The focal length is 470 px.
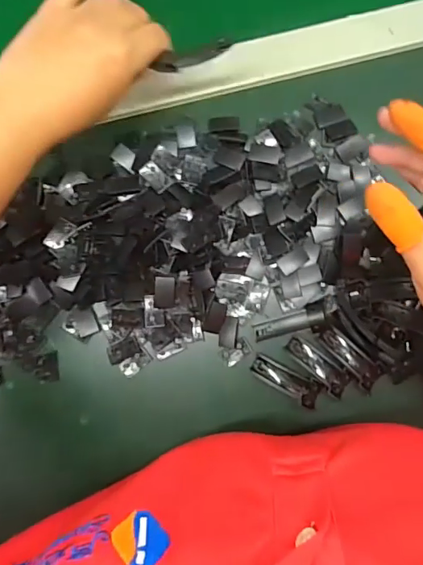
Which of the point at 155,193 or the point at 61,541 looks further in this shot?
the point at 155,193

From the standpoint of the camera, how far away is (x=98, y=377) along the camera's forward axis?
399mm

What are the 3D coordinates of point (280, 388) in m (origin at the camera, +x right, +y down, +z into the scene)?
(0.057, 0.084, 0.378)

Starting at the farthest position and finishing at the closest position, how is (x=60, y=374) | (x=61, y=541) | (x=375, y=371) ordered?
(x=60, y=374) → (x=375, y=371) → (x=61, y=541)

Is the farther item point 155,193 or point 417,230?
point 155,193

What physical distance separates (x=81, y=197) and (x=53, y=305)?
9.2cm

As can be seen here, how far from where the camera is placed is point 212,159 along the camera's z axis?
396 mm

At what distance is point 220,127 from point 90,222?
0.446ft

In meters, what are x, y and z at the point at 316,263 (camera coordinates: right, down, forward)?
(0.087, -0.017, 0.378)

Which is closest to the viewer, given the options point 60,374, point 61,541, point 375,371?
point 61,541

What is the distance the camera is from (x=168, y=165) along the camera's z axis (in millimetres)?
393

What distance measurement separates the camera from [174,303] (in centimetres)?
38.6

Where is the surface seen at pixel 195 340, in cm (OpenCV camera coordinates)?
(-1.2, 4.6, 39.3)

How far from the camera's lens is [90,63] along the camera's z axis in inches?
11.90

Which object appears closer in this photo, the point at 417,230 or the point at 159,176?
the point at 417,230

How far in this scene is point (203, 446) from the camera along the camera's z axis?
0.964ft

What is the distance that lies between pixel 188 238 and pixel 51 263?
115 millimetres

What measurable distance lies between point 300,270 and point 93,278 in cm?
17.0

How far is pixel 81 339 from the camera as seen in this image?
15.77 inches

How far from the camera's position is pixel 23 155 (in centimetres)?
29.7

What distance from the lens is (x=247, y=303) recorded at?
0.39m

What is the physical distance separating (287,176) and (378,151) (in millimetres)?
105

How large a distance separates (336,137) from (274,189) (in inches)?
2.76
